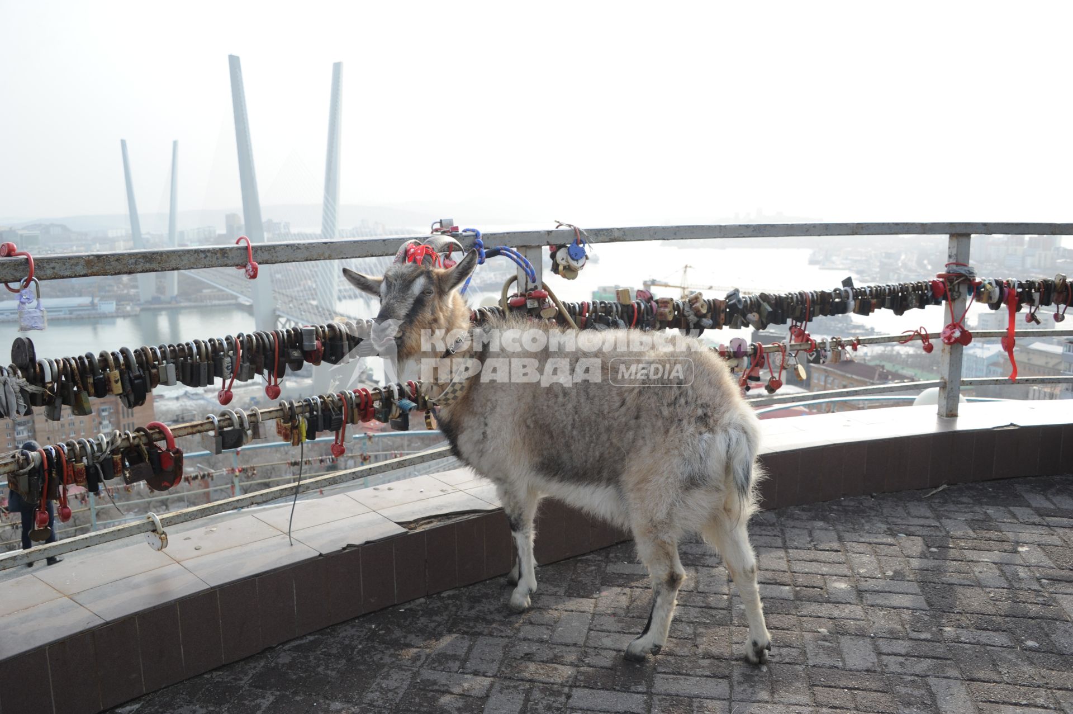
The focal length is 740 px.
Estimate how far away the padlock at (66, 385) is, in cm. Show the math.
Endpoints: (66, 359), (66, 405)
Real size: about 18.5 cm
Apparent size = 405 - 359 = 46 px
Depth = focal length * real size / apparent size = 740 * 18.5 / 46 = 297.6 cm
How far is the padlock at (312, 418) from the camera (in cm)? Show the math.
Endpoints: (310, 397), (312, 440)
Real size: about 20.7 cm
Apparent size = sqrt((312 - 310)^2 + (440 - 397)^2) = 43 px
Depth = focal length * real size / apparent size = 740 * 20.7 / 43 = 356.2 cm
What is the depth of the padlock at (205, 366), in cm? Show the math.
Endpoints: (201, 339), (206, 386)
Real size: about 20.6 cm
Apparent size = sqrt((206 - 201)^2 + (386 - 339)^2) = 47 px
Depth = focal length * real size / apparent size = 740 * 20.6 / 47 = 324.3 cm
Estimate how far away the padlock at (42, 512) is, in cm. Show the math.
Endpoints: (41, 449), (41, 542)
Real size: about 39.5 cm
Apparent size = 542 - 449 = 93 px
Depth = focal length * real size / apparent size = 740 * 39.5 / 93 = 314.3 cm
